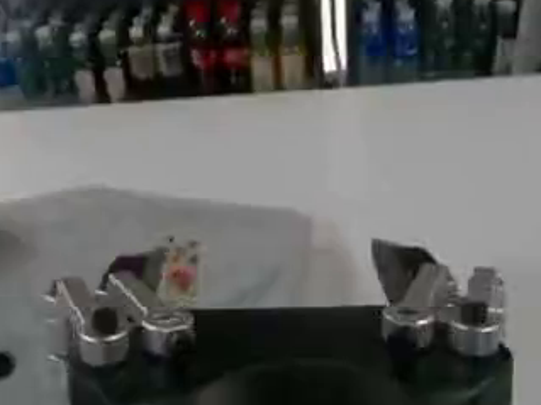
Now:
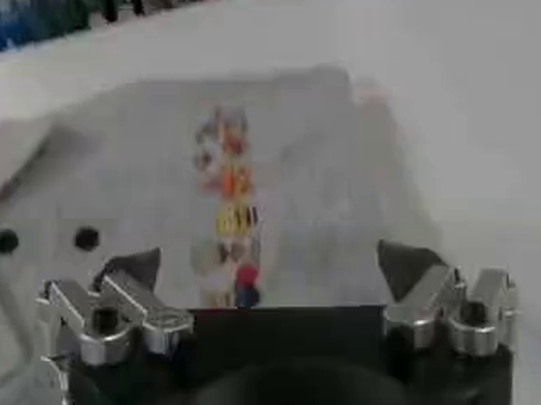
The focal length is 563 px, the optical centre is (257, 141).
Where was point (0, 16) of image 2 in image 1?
out of view
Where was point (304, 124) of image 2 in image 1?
[258, 270]
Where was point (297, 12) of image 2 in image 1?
[274, 136]
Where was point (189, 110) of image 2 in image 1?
[143, 228]
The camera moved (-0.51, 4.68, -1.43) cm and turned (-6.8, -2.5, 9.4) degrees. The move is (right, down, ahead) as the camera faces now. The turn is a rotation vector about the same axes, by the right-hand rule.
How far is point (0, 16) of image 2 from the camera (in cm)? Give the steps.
In image 1: out of view, so can't triangulate
Estimated depth ≈ 136.6 cm
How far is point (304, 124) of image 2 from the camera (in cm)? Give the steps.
In image 1: (258, 270)
Lens distortion: small
Corrected for the turn = (258, 270) rotated by (6.8, 2.5, -9.4) degrees = (298, 198)
Disparity in y = 198 - 124 = 74 px
Pixels from centre = 198 - 141 = 57 px
Depth = (focal length × move down - pixels from centre × move ahead) / disparity = (563 × 4.68 - 57 × (-1.43)) / 74 = (2634.84 - (-81.51)) / 74 = 2716.35 / 74 = 36.7 cm
